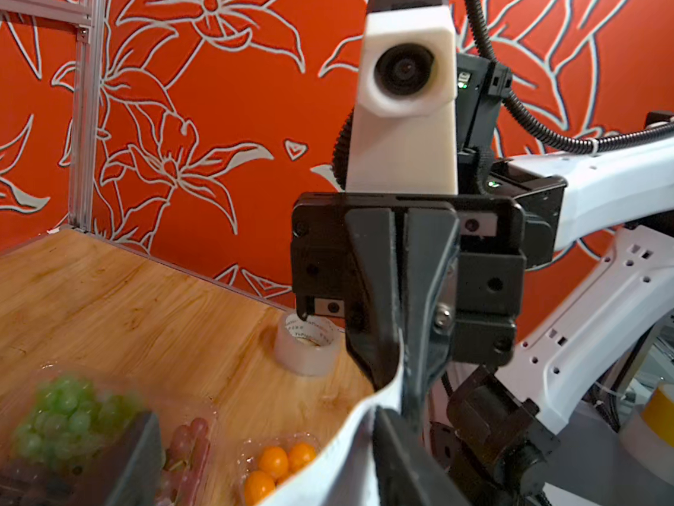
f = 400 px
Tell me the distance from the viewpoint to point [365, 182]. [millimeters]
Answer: Around 199mm.
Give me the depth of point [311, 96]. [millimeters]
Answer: The camera is 690mm from point [311, 96].
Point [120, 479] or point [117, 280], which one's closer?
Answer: That's point [120, 479].
